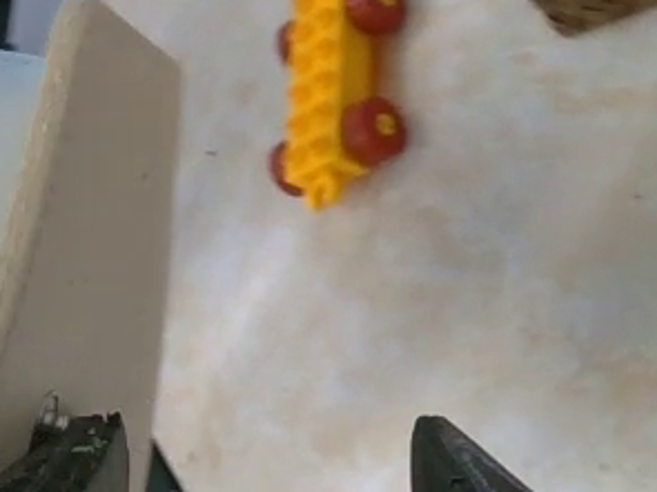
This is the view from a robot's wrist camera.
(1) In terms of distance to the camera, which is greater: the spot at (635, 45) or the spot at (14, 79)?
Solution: spot at (635, 45)
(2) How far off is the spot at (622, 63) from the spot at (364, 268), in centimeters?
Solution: 13.3
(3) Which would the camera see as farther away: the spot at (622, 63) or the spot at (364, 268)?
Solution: spot at (364, 268)
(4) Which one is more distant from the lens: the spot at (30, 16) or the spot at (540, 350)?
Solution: spot at (30, 16)
